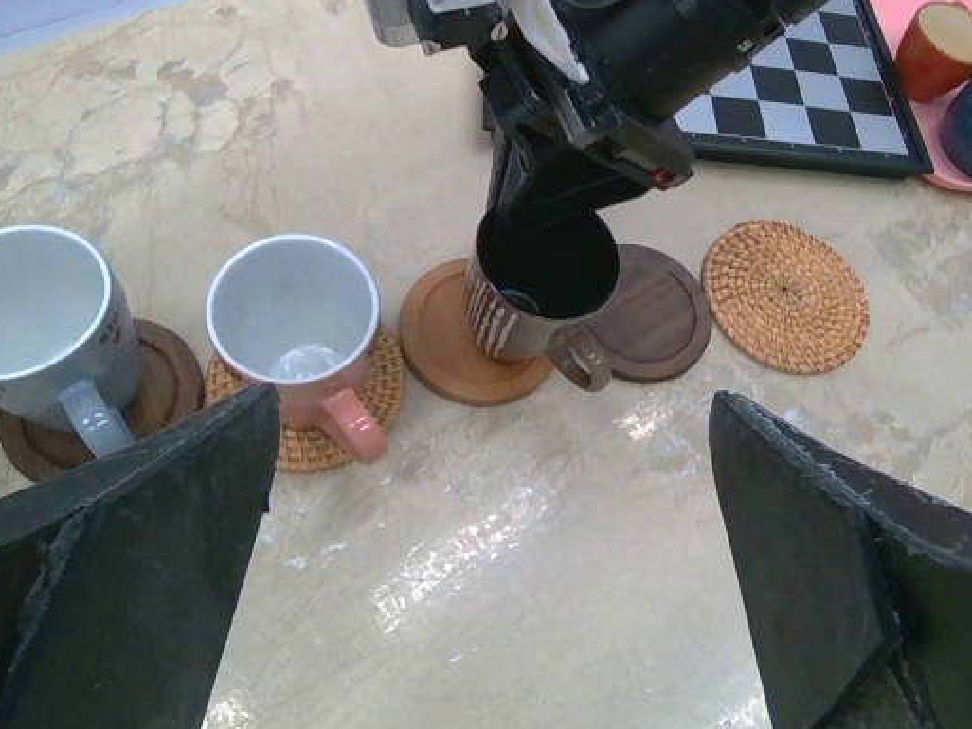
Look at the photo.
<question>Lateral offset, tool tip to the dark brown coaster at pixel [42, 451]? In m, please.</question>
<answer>0.218m to the left to line up with the dark brown coaster at pixel [42, 451].</answer>
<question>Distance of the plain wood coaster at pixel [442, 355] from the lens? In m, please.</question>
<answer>About 0.395m from the camera.</answer>
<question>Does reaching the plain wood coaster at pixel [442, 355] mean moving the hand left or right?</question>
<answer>Left, judging by the image.</answer>
